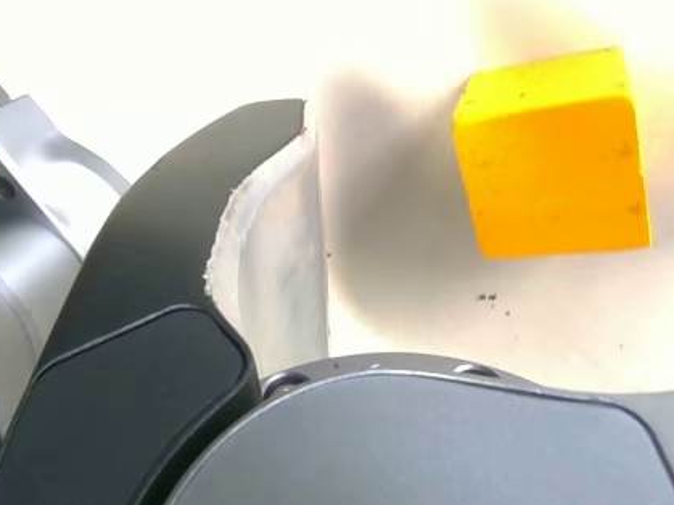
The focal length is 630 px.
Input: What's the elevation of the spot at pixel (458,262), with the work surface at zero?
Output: 0.0cm
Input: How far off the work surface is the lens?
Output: 18.2cm
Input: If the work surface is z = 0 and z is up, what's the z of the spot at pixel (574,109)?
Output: 4.0cm
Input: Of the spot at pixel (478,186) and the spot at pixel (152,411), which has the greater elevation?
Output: The spot at pixel (152,411)
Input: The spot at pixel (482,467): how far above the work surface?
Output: 14.4cm
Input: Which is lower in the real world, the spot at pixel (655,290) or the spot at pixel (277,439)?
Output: The spot at pixel (655,290)
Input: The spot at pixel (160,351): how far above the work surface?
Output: 13.8cm
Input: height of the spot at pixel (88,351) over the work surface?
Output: 14.0cm
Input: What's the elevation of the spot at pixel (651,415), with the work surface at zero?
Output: 13.4cm
